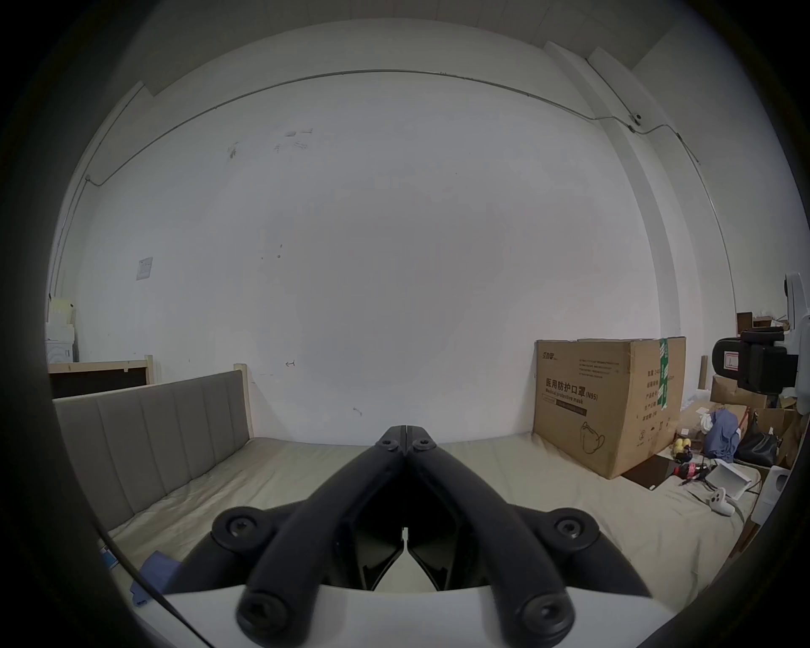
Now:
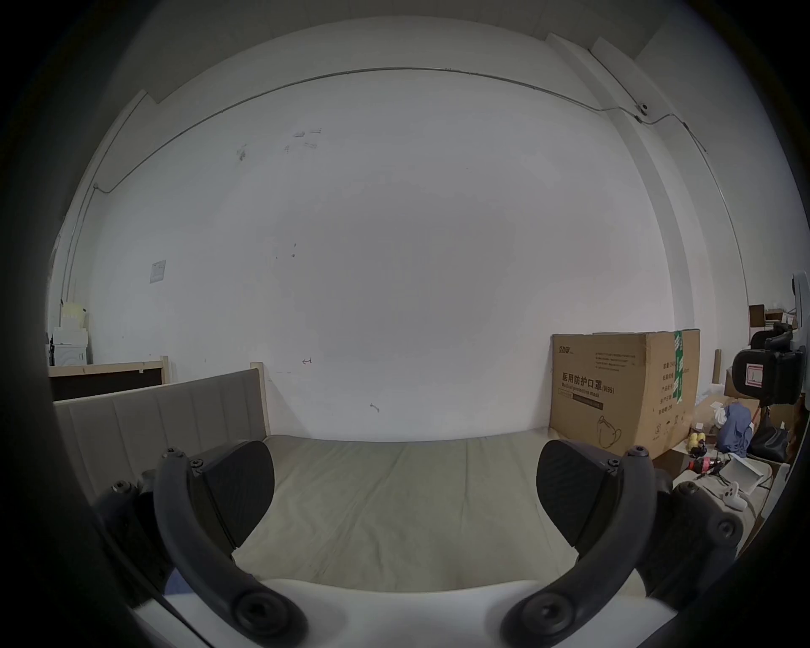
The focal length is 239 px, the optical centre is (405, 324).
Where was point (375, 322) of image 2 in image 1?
[359, 325]
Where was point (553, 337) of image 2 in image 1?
[537, 343]
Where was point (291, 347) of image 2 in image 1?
[275, 349]
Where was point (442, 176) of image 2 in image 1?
[430, 180]
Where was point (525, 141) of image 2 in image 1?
[515, 148]
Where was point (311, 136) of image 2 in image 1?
[302, 136]
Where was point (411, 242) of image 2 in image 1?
[396, 246]
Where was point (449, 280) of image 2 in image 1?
[433, 284]
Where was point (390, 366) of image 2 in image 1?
[373, 370]
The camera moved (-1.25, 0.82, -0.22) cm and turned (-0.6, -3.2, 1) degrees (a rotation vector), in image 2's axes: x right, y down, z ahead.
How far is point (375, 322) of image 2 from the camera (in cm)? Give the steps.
Same point in image 1: (359, 325)
Lens distortion: small
Corrected for the turn = (359, 325) rotated by (0.6, 3.2, -1) degrees = (373, 323)
Disparity in x = 373 − 375 = -2 px, too small to triangulate
Depth ≈ 111.7 cm
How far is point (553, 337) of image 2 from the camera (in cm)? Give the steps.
Same point in image 1: (537, 343)
Lens distortion: too large to triangulate
Depth ≈ 110.3 cm
